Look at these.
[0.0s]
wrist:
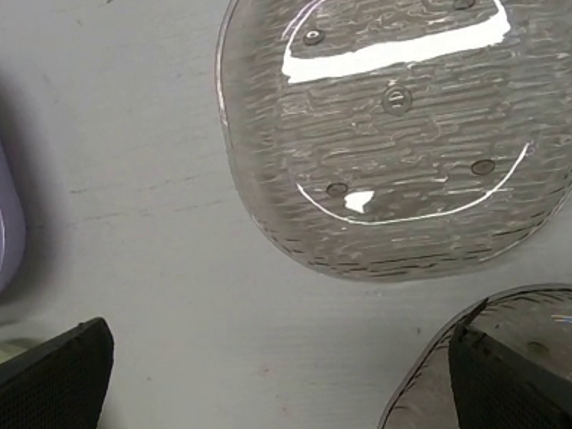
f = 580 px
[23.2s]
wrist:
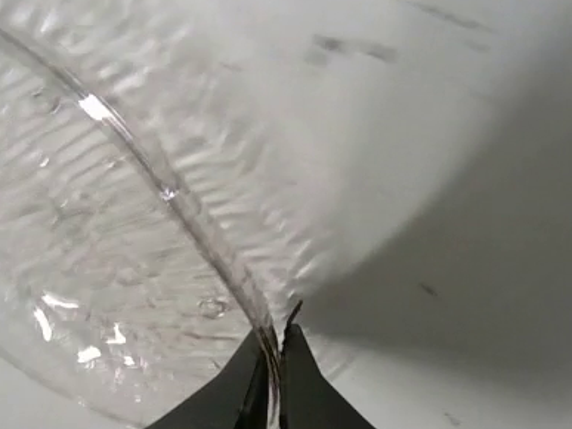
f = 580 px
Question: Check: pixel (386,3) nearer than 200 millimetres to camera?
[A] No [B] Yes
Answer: [B] Yes

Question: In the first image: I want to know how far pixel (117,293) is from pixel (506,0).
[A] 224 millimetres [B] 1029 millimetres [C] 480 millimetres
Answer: [A] 224 millimetres

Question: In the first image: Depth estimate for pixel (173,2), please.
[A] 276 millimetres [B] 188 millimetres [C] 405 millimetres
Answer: [A] 276 millimetres

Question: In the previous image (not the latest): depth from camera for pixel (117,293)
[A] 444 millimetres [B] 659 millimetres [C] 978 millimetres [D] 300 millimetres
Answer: [D] 300 millimetres

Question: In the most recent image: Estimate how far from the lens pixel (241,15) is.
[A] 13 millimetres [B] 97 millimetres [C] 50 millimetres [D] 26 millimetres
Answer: [B] 97 millimetres

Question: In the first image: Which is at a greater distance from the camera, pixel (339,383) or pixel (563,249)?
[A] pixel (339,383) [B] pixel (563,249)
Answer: [A] pixel (339,383)

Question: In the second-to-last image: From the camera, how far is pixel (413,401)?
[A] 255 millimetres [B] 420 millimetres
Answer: [A] 255 millimetres

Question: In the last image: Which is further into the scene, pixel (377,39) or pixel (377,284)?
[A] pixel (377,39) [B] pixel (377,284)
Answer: [B] pixel (377,284)

